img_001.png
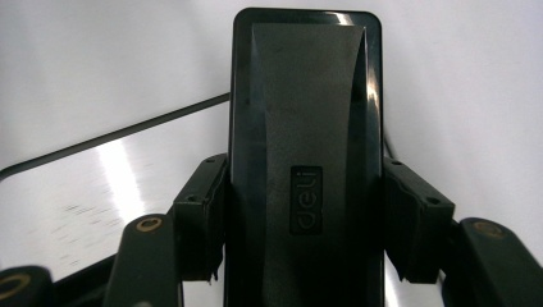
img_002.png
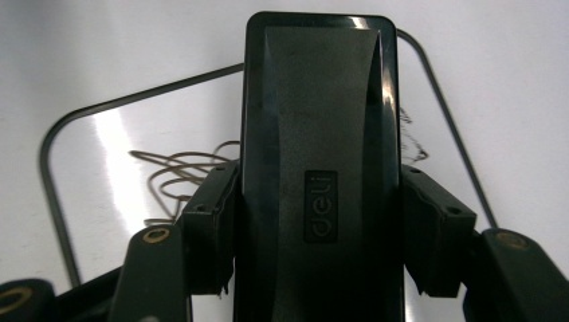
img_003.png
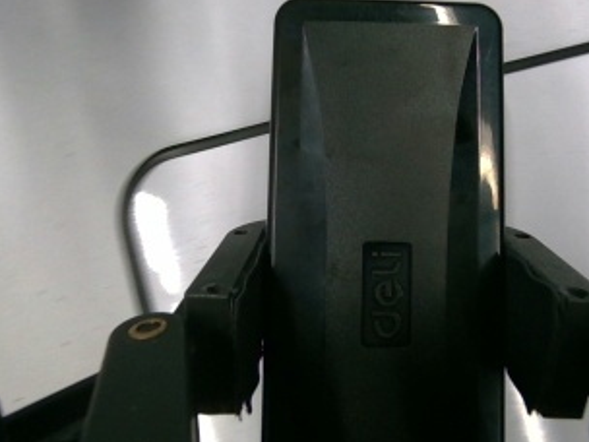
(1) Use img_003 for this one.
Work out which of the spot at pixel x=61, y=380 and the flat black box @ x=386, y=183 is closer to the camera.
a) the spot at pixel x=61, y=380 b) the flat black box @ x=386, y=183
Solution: b) the flat black box @ x=386, y=183
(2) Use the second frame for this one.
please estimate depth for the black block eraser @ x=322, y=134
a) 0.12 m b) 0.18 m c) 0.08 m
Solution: c) 0.08 m
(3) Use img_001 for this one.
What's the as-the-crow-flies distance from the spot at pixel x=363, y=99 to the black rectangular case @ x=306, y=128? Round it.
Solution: 0.02 m
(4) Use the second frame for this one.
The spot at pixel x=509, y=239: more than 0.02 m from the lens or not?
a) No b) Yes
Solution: b) Yes
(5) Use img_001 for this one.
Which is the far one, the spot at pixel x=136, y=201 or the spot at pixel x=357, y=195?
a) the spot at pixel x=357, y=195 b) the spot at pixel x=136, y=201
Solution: b) the spot at pixel x=136, y=201
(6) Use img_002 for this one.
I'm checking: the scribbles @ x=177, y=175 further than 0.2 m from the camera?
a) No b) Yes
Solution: a) No
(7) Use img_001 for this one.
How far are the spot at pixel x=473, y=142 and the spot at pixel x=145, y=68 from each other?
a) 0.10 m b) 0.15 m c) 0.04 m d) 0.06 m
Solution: b) 0.15 m
